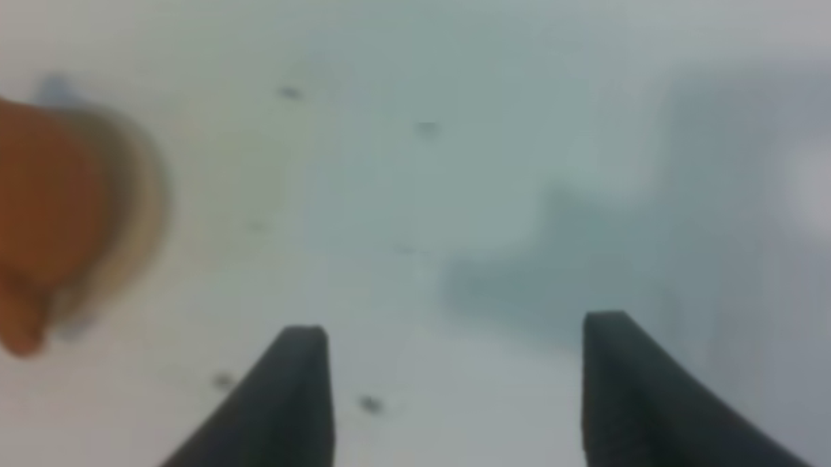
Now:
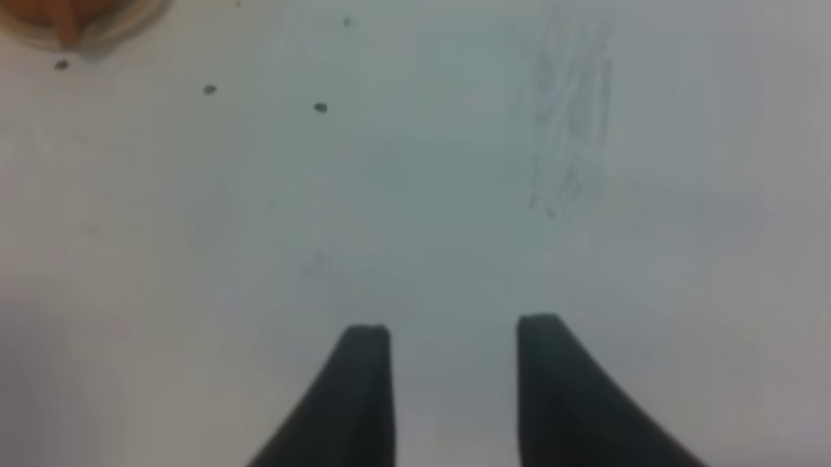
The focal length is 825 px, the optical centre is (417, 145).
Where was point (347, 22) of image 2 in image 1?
[405, 281]
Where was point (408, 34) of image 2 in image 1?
[487, 297]
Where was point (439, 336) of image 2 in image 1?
out of view
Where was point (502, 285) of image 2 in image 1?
out of view
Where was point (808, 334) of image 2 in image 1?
out of view
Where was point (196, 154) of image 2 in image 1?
out of view
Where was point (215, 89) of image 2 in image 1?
hidden
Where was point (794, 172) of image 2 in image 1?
out of view
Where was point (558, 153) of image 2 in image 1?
out of view
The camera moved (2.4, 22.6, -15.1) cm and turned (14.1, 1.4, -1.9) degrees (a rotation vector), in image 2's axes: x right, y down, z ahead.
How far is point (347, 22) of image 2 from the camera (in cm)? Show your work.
In image 1: (405, 281)
Lens distortion: small
Without the rotation = (405, 281) rotated by (-14.1, -1.4, 1.9) degrees = (375, 502)
Disparity in y = 502 − 22 = 480 px
Pixels from centre = 502 − 145 = 357 px
Depth = (focal length × move down − pixels from centre × move ahead) / disparity = (825 × 22.6 − 357 × (-15.1)) / 480 = (18645 − (-5390.7)) / 480 = 24035.7 / 480 = 50.1 cm
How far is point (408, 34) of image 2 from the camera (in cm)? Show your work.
In image 1: (487, 297)
Lens distortion: small
Without the rotation = (487, 297) rotated by (-14.1, -1.4, 1.9) degrees = (462, 523)
Disparity in y = 523 − 34 = 489 px
Pixels from centre = 523 − 145 = 378 px
Depth = (focal length × move down − pixels from centre × move ahead) / disparity = (825 × 22.6 − 378 × (-15.1)) / 489 = (18645 − (-5707.8)) / 489 = 24352.8 / 489 = 49.8 cm
